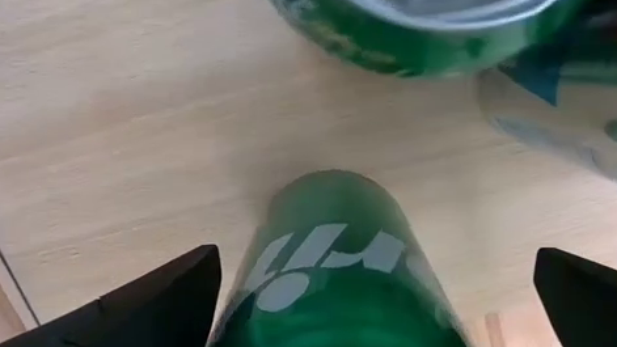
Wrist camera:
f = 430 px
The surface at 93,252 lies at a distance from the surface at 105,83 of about 7.5 centimetres.
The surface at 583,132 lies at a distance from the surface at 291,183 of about 11.1 centimetres.
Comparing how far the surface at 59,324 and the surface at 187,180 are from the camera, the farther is the surface at 187,180.
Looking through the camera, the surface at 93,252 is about 19.7 centimetres away.
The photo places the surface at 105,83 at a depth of 18.0 centimetres.
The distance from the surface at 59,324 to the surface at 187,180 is 12.2 centimetres.
